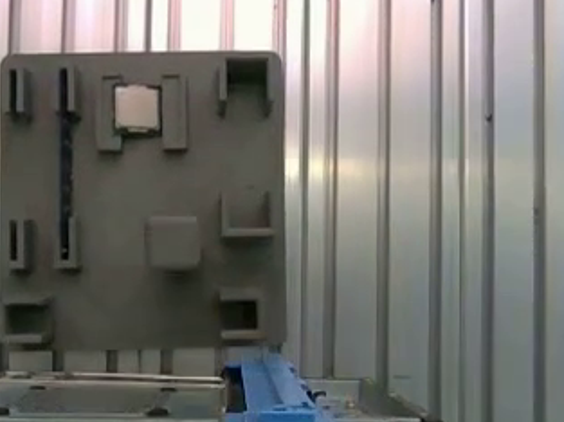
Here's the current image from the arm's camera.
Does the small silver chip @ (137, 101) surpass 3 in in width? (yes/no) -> No
